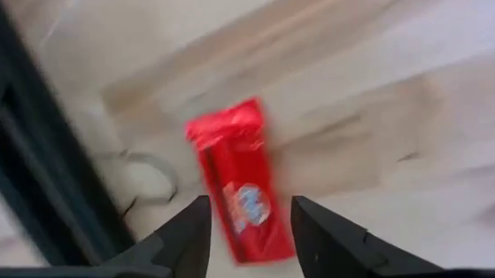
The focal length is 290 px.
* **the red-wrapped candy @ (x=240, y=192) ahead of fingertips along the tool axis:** 27 mm.
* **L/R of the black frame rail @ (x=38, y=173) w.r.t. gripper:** Left.
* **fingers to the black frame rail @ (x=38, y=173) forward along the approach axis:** 63 mm.
